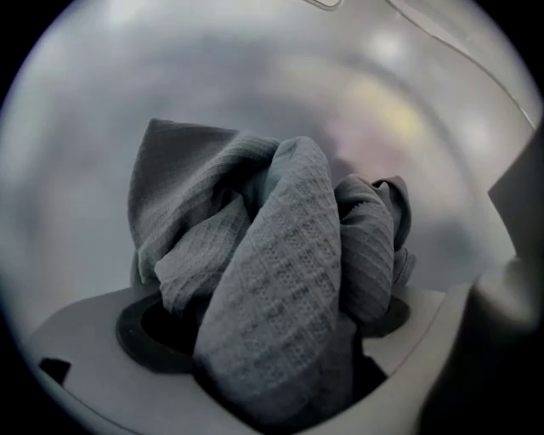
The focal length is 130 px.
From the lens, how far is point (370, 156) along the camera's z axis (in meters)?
0.20

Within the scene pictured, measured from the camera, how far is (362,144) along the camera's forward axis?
0.21m

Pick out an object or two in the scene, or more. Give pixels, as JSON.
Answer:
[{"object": "cloth", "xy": [272, 281]}]

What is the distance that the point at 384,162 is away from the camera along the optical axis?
7.63 inches

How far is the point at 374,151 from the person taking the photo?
201 mm

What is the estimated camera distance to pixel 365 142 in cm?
21.1

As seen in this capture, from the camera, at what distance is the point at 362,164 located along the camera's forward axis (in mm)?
209

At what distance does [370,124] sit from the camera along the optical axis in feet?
0.69

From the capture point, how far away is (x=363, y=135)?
213 millimetres
